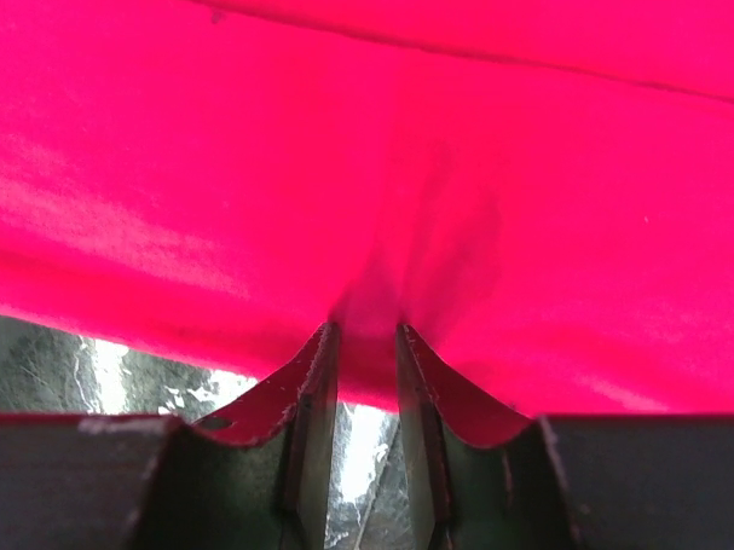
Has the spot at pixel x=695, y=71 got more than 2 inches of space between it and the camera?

Yes

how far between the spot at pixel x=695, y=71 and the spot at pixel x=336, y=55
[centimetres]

Roughly 8.6 centimetres

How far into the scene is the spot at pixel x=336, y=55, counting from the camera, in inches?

Roughly 4.5 inches

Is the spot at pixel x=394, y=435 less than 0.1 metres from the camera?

No

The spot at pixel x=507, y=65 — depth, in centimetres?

Roughly 11.4 centimetres

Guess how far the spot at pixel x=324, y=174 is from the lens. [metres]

Roughly 0.128 metres

